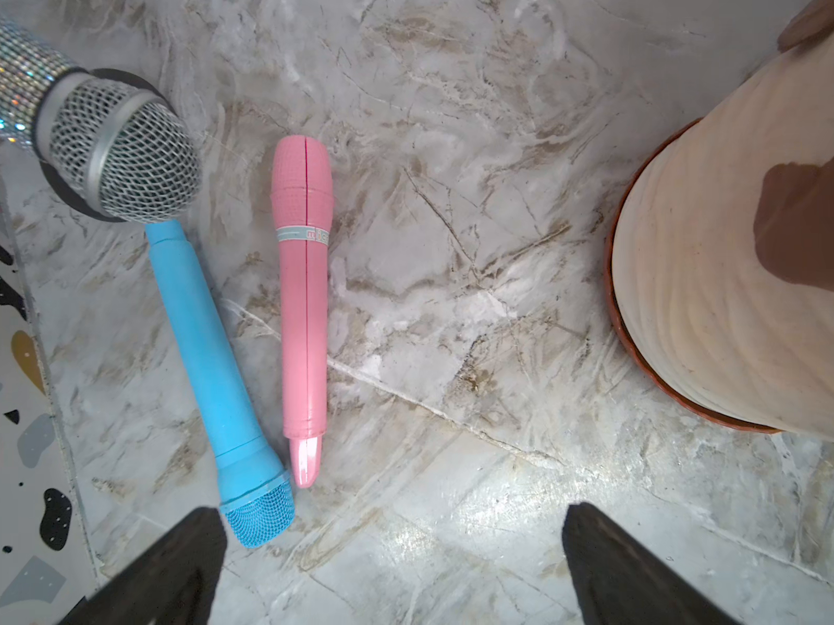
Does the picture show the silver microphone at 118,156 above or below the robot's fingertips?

Above.

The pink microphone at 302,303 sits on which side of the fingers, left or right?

Left.

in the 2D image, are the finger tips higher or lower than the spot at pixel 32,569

Higher.

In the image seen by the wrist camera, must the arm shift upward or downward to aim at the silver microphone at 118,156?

Up.

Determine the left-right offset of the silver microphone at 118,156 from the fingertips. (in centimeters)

Left: 10 cm.

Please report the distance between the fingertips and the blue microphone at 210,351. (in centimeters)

Approximately 21 cm.

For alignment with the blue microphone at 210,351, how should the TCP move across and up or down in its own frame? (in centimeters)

Left: 13 cm and down: 4 cm.

